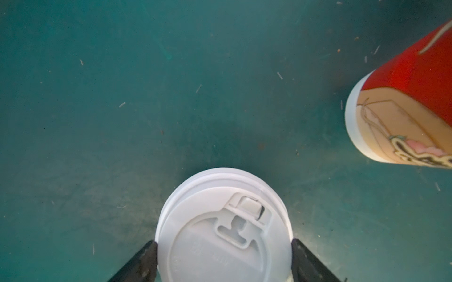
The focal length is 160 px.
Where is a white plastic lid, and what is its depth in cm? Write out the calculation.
Location: (225, 236)
Opposite edges: (157, 224), (290, 224)
Size in the image = 290 - 157 = 133 px
Physical size ≈ 7.9 cm
Distance from the camera = focal length · physical size / size in the image = 160 · 7.9 / 133 = 9.5 cm
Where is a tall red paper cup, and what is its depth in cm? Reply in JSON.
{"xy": [399, 102], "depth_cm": 7.1}
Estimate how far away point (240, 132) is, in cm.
10.9
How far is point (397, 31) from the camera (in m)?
0.107
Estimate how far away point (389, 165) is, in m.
0.106
